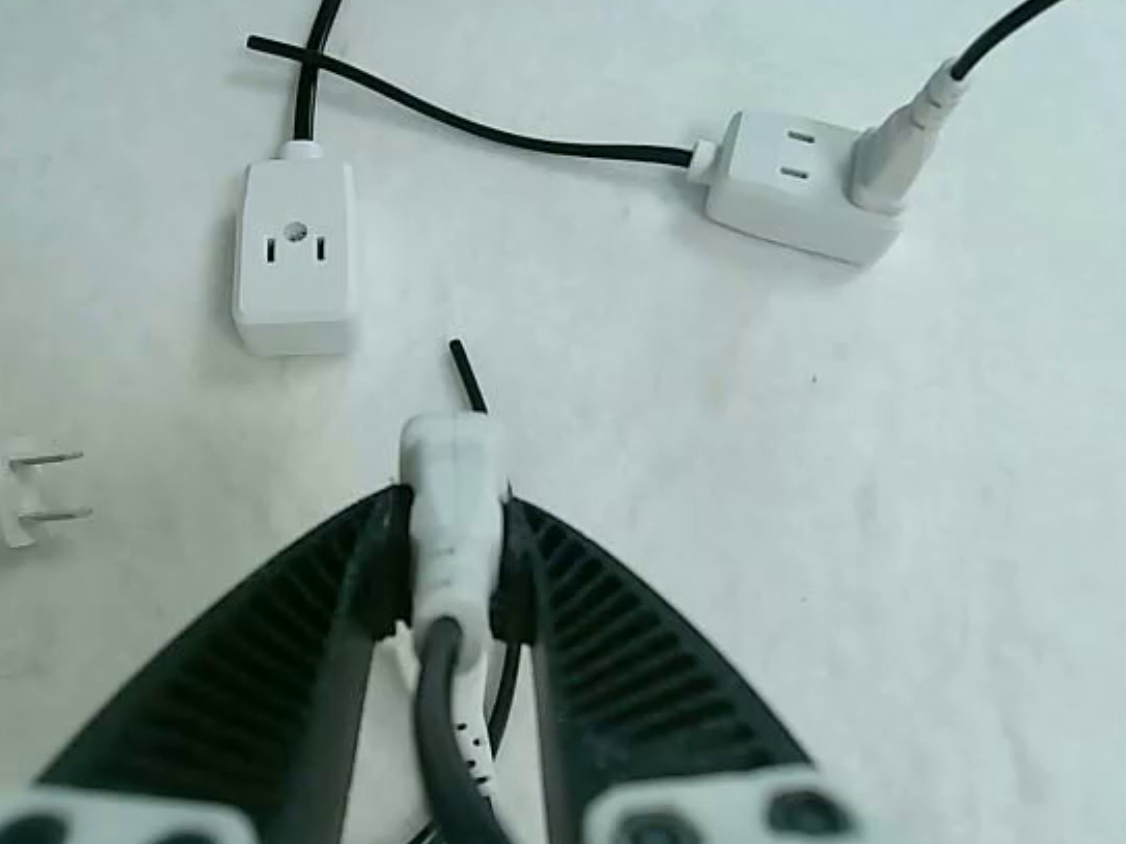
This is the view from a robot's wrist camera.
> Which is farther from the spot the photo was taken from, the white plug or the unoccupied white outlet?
The unoccupied white outlet
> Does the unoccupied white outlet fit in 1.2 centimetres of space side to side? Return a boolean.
False
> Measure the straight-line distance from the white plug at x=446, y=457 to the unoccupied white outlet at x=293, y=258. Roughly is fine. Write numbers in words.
Eleven centimetres
